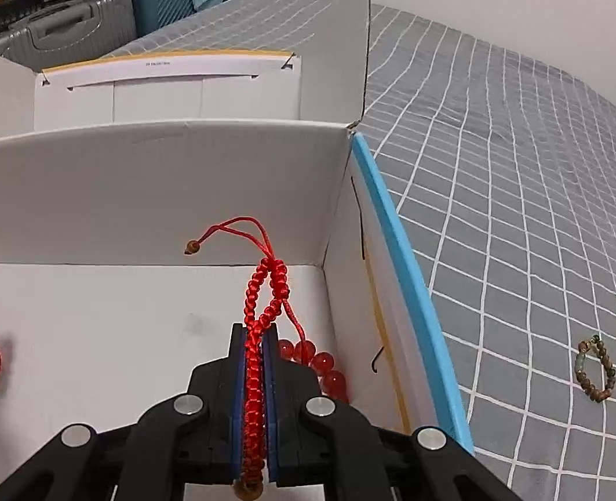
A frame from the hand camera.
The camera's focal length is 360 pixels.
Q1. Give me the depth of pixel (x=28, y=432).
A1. 151 millimetres

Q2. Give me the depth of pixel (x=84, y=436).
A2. 57 millimetres

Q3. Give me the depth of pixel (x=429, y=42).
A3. 810 millimetres

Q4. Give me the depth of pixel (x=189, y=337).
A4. 221 millimetres

